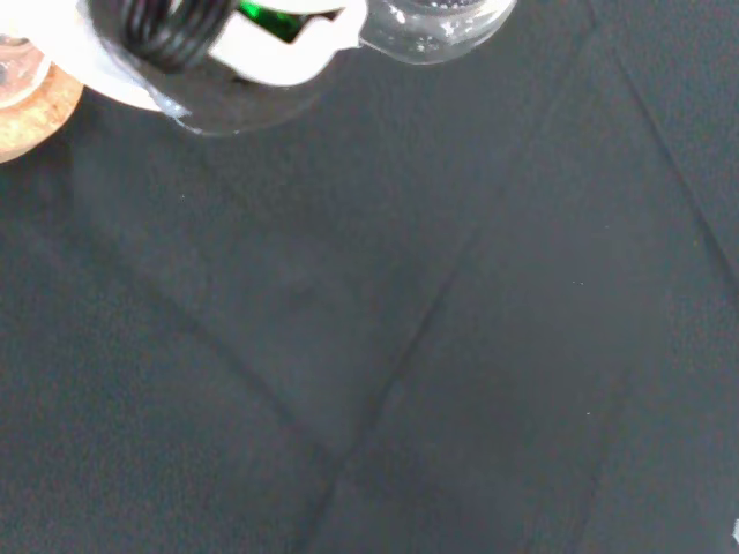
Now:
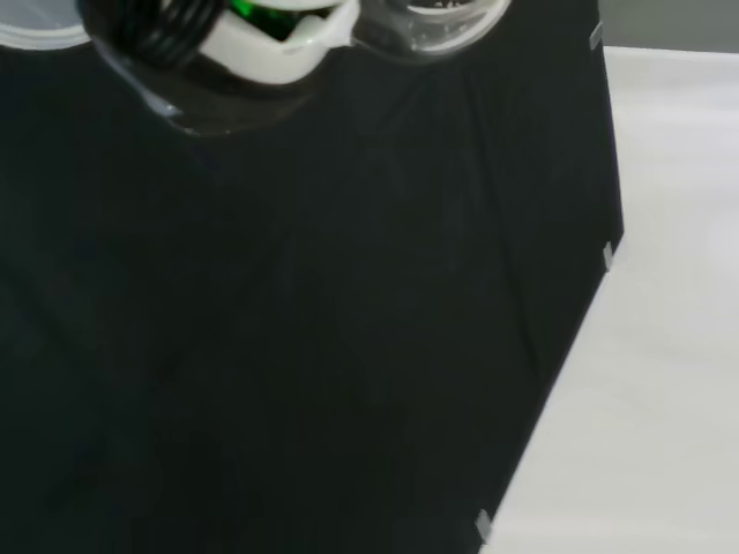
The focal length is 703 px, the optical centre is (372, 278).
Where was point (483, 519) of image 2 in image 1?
out of view
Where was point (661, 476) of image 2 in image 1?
out of view
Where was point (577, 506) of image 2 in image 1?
out of view
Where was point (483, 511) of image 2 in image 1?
out of view
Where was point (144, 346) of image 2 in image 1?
[349, 393]
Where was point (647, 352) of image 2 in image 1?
out of view
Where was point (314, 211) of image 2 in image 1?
[484, 229]
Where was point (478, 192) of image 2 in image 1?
[656, 173]
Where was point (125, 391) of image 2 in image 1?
[340, 441]
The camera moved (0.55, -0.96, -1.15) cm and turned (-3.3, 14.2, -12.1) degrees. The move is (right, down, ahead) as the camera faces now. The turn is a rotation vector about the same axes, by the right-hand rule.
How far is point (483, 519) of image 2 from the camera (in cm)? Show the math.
Same point in image 1: out of view, so can't triangulate
Depth ≈ 76.8 cm
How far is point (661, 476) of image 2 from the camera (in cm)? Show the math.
Same point in image 1: out of view, so can't triangulate
Depth ≈ 79.3 cm
